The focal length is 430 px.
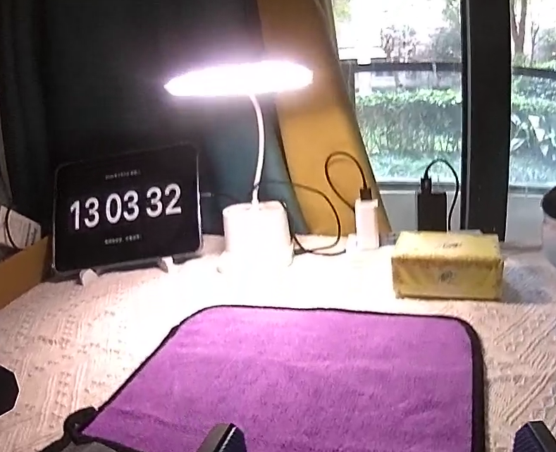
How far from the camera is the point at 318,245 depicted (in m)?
0.64

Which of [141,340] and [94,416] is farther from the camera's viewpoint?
[141,340]

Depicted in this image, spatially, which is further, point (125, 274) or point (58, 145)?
point (58, 145)

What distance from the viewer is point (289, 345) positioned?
382mm

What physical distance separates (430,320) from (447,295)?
0.06m

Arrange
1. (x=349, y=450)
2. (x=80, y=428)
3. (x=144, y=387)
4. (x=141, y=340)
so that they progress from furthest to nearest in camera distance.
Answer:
(x=141, y=340)
(x=144, y=387)
(x=80, y=428)
(x=349, y=450)

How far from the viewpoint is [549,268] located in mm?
478

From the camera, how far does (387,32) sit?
1800 mm

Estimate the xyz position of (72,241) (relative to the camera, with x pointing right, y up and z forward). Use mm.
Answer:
(-328, -10, 638)

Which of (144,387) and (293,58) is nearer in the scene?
(144,387)

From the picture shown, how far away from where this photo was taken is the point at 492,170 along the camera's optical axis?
63.3 cm

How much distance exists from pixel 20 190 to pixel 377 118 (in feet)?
6.18

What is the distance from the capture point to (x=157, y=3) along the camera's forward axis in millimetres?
609

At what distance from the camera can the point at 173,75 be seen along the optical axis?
644 millimetres

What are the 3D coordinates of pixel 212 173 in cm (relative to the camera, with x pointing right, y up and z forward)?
(-10.5, 8.3, 68.0)

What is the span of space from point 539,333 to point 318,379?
0.21 m

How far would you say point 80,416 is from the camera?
30.4 centimetres

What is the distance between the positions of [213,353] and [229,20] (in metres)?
0.45

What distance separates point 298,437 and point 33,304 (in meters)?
0.49

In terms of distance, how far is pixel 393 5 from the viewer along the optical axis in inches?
67.74

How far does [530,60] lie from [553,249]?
2.24 metres

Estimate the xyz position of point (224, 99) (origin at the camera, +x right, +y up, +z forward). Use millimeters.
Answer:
(-84, 187, 624)

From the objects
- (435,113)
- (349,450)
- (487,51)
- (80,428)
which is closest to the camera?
(349,450)
